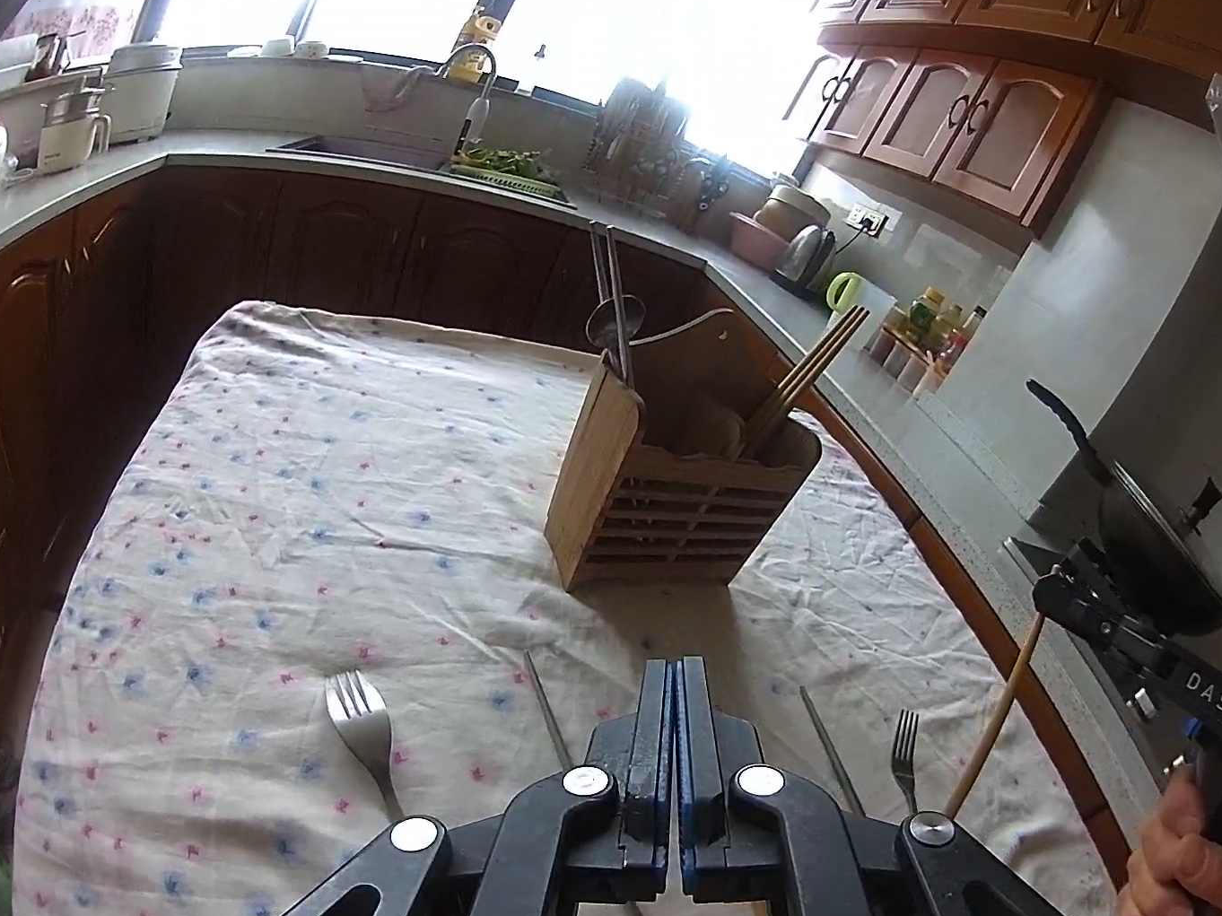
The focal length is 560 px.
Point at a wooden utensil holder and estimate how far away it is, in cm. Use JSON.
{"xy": [636, 513], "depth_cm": 32.9}
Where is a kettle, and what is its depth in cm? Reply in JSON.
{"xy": [810, 249], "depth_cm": 138.8}
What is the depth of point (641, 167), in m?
1.372
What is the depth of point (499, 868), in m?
0.060
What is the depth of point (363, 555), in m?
0.298
